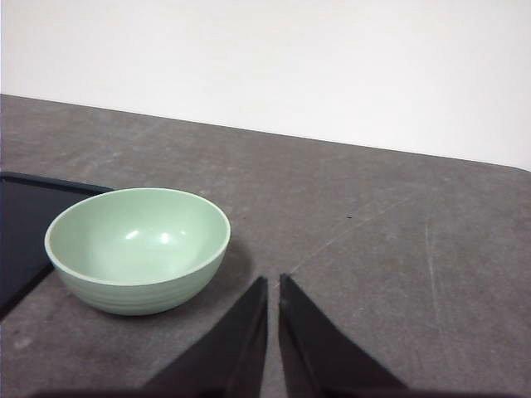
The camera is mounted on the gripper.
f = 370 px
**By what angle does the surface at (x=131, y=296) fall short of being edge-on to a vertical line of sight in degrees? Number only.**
12

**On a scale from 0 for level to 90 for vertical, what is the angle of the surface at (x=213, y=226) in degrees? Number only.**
69

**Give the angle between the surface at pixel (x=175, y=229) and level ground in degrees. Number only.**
65

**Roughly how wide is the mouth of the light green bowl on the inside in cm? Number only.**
13.2

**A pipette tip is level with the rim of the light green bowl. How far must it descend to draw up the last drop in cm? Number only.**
5.4

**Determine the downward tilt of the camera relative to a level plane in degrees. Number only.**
28

